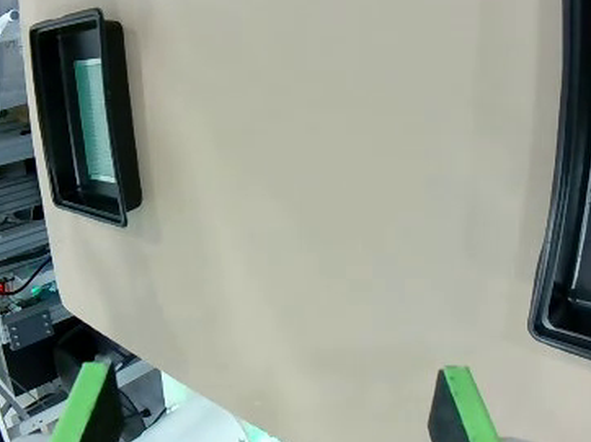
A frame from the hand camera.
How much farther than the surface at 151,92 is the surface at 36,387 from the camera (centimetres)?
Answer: 196.2
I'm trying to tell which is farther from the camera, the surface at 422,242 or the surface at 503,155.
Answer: surface at 422,242
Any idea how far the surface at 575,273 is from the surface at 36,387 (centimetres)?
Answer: 263.5
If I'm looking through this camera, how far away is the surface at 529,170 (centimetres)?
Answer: 28.2
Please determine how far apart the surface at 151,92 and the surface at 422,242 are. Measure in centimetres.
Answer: 26.0
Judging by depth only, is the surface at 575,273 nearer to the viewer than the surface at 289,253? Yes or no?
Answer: Yes.
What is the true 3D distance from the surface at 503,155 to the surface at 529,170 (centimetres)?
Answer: 1.6
